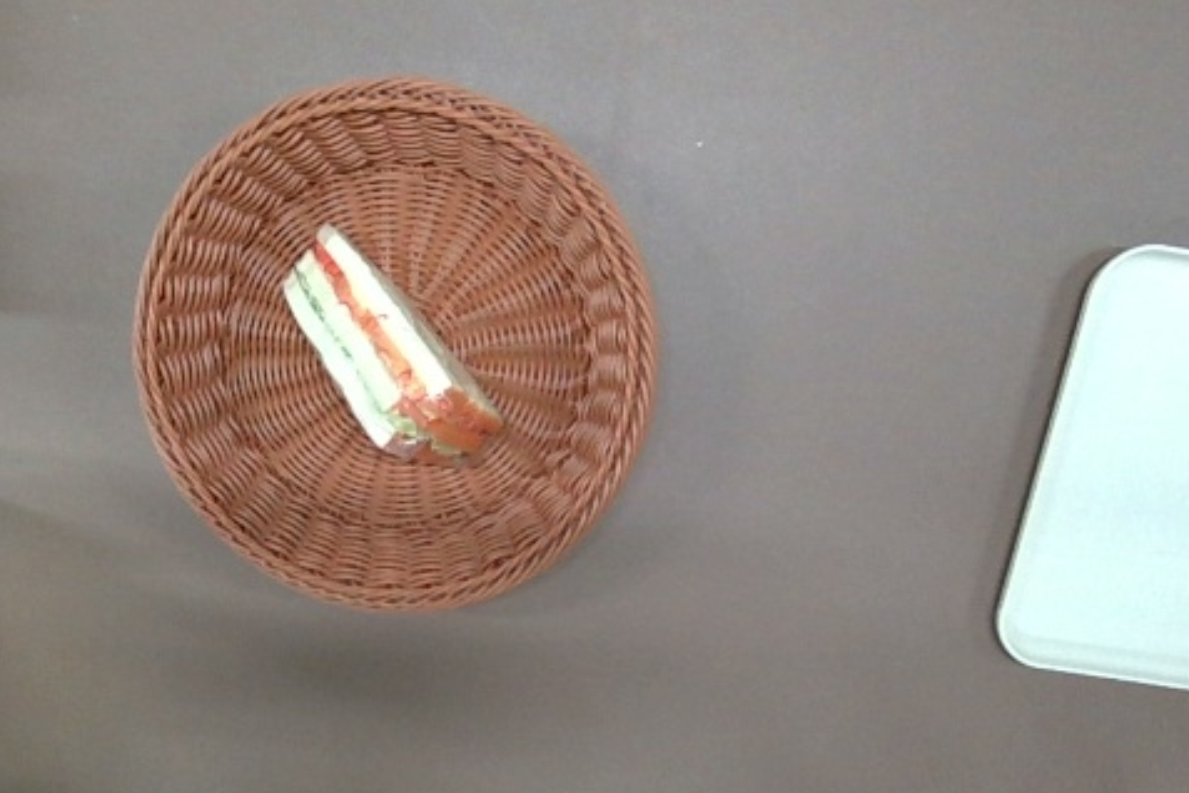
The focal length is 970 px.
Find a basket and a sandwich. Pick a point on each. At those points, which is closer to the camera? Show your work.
Basket: pixel (215, 457), depth ≈ 57.4 cm
Sandwich: pixel (387, 345), depth ≈ 48.6 cm
Depths: 48.6 < 57.4
Closer: sandwich
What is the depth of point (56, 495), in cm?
61.5
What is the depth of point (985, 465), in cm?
59.7
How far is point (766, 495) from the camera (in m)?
0.604
